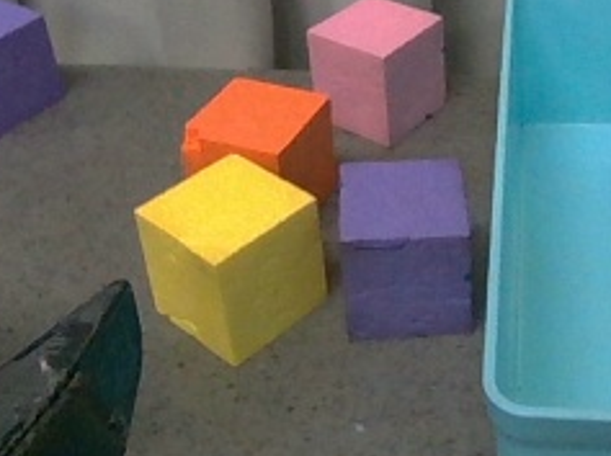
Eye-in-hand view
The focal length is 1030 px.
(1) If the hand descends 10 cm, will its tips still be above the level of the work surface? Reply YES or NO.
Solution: YES
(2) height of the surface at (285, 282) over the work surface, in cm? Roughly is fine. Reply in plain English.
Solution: Its height is 3 cm.
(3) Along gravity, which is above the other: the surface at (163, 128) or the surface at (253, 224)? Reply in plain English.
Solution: The surface at (253, 224) is higher.
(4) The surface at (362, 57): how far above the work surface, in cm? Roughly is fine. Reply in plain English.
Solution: It's 6 cm up.
